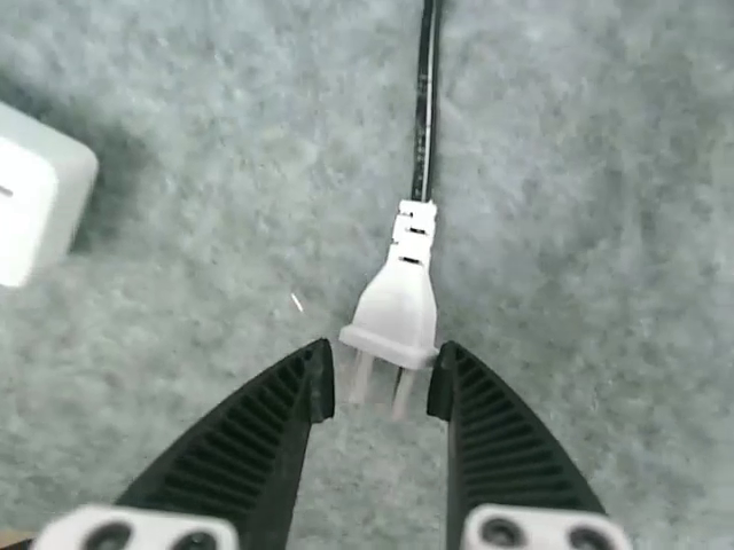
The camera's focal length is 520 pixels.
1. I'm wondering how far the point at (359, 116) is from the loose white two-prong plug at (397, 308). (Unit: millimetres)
47 millimetres
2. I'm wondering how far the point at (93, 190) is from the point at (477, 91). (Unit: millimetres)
92 millimetres
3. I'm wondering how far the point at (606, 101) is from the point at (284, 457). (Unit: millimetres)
109 millimetres
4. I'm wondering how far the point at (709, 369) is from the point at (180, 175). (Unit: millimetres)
156 millimetres
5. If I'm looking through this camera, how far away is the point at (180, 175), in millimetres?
121 millimetres
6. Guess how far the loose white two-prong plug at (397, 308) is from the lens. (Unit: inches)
5.1 inches
